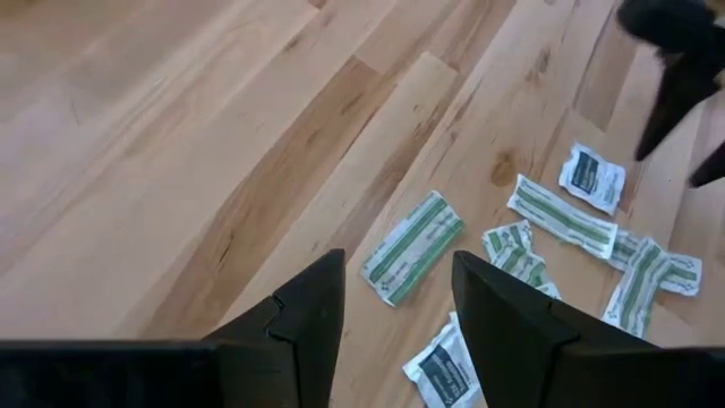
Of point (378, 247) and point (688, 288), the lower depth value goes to point (378, 247).
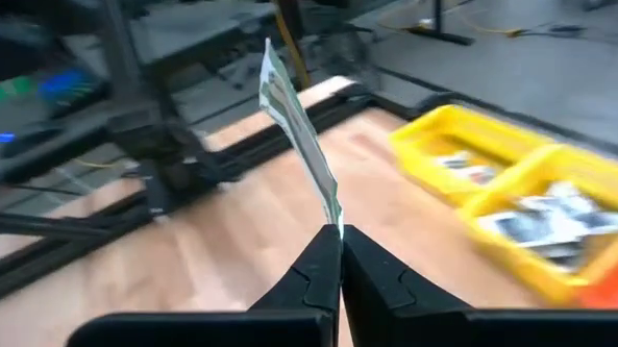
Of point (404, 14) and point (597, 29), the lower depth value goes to point (597, 29).
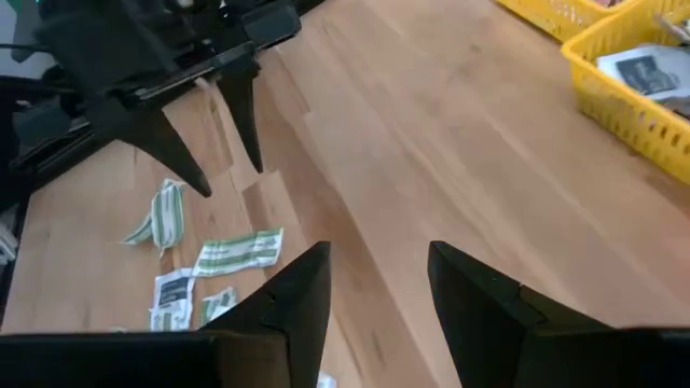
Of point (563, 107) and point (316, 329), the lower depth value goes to point (316, 329).
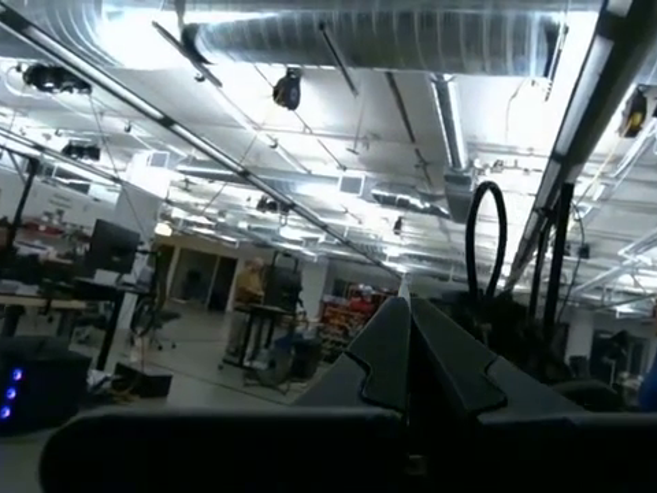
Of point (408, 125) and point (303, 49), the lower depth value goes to point (303, 49).
